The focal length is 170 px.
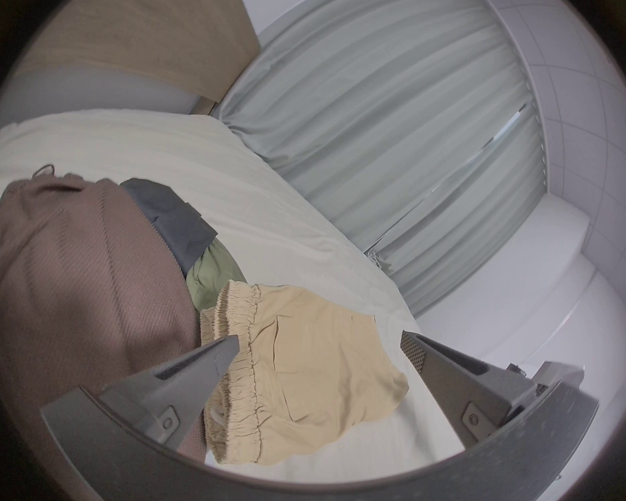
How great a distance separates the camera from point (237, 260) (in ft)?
0.948

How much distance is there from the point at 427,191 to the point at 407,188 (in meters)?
0.184

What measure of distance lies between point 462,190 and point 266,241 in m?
1.549

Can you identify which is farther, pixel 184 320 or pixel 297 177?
pixel 297 177

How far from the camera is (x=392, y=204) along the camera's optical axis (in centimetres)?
117.6

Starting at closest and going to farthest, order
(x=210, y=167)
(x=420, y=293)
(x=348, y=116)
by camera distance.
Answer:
(x=210, y=167) → (x=348, y=116) → (x=420, y=293)

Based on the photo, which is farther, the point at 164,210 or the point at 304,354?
the point at 304,354

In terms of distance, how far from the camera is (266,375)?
14.1 cm

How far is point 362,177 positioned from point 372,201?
0.619 ft

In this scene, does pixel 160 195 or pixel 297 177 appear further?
pixel 297 177

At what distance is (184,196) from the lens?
266 mm

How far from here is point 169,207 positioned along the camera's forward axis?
0.579ft

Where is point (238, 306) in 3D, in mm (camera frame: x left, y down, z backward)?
(66, 49, -144)

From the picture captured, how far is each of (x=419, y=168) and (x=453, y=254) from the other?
1.014 metres

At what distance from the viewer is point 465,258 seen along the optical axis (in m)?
1.494

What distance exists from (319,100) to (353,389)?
47.37 inches

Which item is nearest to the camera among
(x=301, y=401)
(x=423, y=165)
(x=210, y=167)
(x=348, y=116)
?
(x=301, y=401)

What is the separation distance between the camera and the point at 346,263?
31.23 inches

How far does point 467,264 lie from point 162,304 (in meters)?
2.345

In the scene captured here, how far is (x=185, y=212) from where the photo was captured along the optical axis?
198 mm

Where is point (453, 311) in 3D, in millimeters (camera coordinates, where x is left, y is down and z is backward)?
(-1650, 730, -1643)

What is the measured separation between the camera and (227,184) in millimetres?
420

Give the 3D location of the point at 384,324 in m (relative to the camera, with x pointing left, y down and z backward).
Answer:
(-0.274, 0.288, -0.614)
